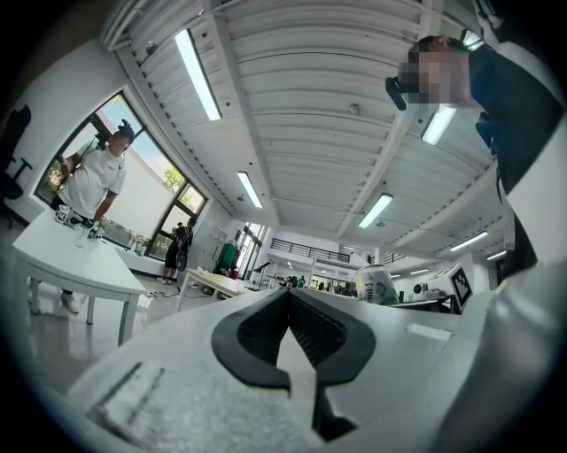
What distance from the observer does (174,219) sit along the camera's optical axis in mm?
2843

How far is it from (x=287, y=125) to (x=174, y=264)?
3.454 meters

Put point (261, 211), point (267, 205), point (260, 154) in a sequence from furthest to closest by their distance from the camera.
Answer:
1. point (261, 211)
2. point (267, 205)
3. point (260, 154)

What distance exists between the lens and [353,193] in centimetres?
237.4

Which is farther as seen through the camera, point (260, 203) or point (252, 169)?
point (260, 203)

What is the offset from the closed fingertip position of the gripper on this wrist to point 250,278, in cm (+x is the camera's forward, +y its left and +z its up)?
(454.4, 132.7, -204.8)

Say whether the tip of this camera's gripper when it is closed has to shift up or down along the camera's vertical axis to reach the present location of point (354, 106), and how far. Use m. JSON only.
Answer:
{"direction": "up", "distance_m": 1.332}

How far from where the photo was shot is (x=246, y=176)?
2.246 meters

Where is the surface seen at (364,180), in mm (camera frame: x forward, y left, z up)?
(2018, -1329, 708)

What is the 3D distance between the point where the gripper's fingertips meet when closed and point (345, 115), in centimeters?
187.3

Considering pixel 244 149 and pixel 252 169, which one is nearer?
pixel 244 149

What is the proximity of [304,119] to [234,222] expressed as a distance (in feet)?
13.517

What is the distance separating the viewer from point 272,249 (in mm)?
4834

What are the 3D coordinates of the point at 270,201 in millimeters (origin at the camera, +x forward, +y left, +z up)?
(3175, 365, 497)

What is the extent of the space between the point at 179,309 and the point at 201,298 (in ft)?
4.346

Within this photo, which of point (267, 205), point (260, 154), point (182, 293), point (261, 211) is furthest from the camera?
point (261, 211)

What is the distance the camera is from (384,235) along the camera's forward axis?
339.8 centimetres

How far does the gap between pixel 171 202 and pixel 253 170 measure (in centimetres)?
220.2

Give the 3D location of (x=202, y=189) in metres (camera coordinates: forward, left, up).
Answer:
(3.314, 2.316, 0.894)

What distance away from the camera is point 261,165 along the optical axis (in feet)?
7.291

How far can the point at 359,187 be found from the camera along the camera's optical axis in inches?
86.33

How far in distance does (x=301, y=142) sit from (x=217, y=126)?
1.420 meters

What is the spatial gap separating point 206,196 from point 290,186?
2.604 meters

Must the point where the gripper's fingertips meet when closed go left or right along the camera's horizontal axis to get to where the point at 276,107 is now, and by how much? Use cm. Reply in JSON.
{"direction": "left", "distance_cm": 12.2}

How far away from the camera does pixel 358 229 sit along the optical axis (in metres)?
3.497

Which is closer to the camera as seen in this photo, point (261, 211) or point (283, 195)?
point (283, 195)

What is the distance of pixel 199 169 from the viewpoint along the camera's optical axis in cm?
284.6
